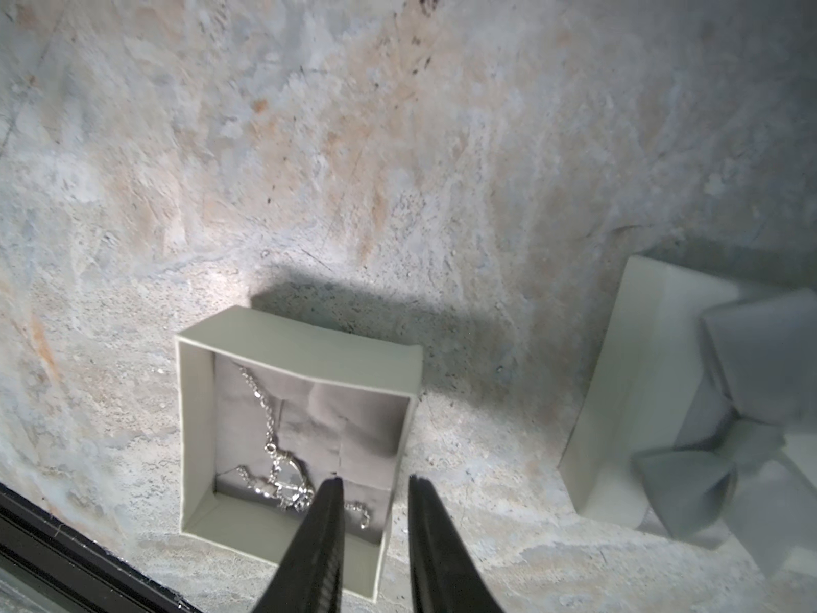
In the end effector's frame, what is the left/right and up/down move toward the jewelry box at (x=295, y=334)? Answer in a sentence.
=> Slide 1.1 inches left and 0.9 inches up.
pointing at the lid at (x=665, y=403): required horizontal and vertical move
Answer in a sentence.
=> I'd say 3.0 inches right and 1.0 inches up.
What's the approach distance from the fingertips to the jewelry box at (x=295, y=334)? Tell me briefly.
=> Roughly 1.6 inches.
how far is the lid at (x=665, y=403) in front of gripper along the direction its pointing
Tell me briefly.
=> 0.3 inches from the fingertips.
